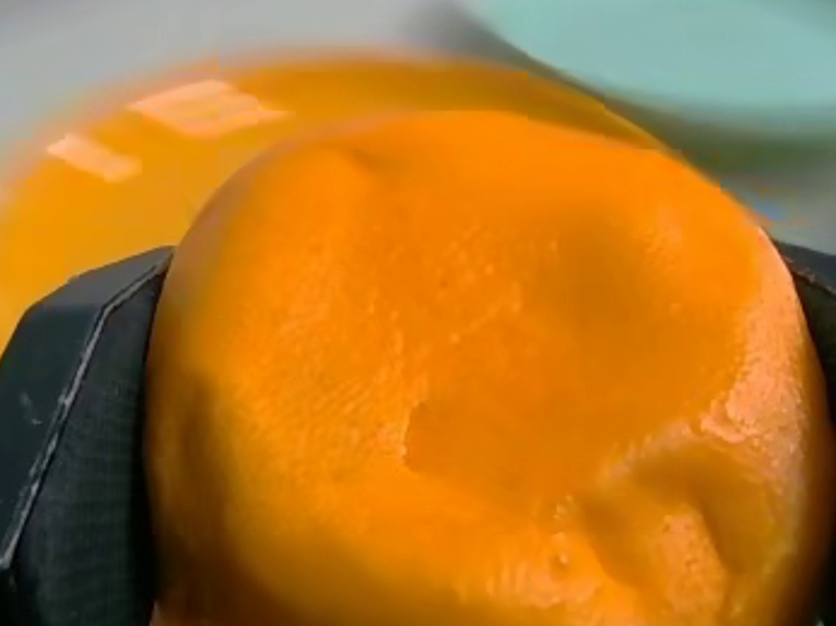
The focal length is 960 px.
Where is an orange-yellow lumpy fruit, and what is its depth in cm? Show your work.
Position in the image: (495, 439)
Edges: (148, 439), (832, 439)
Size in pixels = 832 − 148 = 684 px
Actual size ≈ 5.2 cm
Distance from the camera = focal length × actual size / size in pixels = 960 × 5.2 / 684 = 7.3 cm
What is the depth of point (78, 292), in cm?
7.9
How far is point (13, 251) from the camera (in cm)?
24.3
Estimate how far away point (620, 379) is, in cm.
7.0
